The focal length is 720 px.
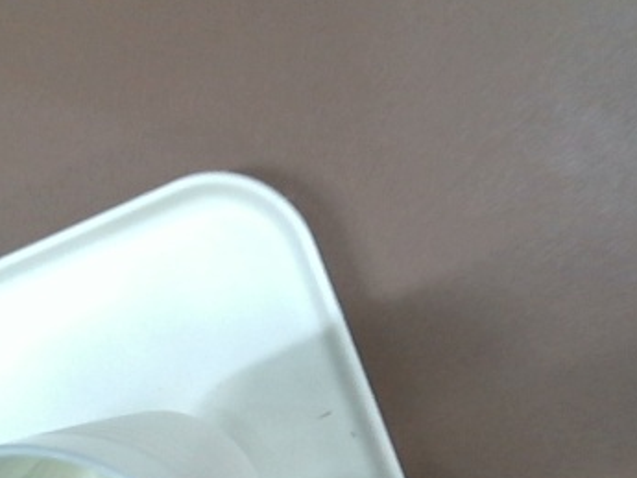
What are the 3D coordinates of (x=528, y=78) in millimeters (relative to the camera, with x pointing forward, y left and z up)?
(220, -63, 48)

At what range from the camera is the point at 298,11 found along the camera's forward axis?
0.760ft

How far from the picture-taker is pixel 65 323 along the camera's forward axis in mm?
237

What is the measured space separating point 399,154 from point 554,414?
9.3 centimetres

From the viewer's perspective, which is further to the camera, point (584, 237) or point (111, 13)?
point (111, 13)

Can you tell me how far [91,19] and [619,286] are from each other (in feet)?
0.620

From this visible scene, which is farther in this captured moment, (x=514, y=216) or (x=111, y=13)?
(x=111, y=13)

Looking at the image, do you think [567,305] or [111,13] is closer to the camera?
[567,305]

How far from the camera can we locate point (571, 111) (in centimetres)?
21.8

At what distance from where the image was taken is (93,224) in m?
0.231

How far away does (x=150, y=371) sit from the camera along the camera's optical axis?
0.232m

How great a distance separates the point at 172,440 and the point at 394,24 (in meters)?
0.140

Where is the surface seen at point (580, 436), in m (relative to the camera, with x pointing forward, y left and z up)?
(0.215, -0.080, -0.060)

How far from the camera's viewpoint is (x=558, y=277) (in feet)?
0.713

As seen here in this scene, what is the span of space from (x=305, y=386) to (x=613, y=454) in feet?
0.315

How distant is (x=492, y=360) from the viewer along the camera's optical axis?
0.720ft

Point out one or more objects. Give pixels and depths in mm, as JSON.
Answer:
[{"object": "tray", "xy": [126, 318], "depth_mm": 233}]

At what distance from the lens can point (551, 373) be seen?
8.53 inches
